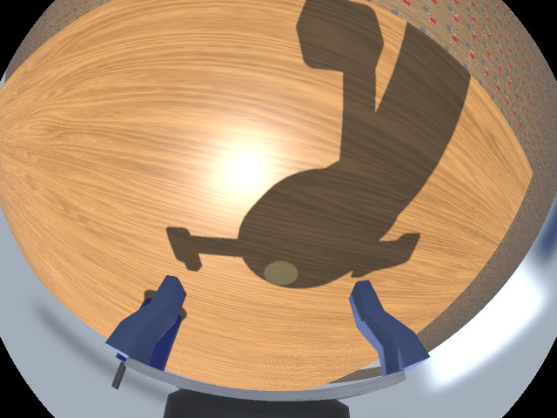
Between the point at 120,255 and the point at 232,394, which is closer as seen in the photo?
the point at 232,394

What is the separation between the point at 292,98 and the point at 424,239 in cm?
12.2

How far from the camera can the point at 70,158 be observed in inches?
3.23

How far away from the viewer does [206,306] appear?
0.147 metres

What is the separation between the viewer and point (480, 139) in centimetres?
6.7

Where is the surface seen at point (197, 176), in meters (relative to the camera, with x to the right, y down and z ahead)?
(-0.041, -0.017, 0.090)

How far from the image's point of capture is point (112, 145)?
0.080m

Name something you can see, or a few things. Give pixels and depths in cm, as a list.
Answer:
- coin [280, 273]: 11.7 cm

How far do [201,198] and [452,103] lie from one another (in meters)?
0.149

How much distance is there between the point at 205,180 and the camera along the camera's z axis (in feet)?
0.297

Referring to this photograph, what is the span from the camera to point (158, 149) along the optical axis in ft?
0.271

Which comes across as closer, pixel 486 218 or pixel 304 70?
pixel 304 70

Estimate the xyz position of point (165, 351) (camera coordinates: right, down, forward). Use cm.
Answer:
(-10.8, 13.6, 12.3)

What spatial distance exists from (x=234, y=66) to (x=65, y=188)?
184 millimetres

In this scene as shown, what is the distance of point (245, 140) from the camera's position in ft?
0.265

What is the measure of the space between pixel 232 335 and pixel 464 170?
0.258 m

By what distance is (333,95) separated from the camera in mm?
69

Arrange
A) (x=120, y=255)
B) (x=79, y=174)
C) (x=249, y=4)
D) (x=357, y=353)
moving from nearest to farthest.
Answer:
(x=249, y=4) → (x=79, y=174) → (x=120, y=255) → (x=357, y=353)
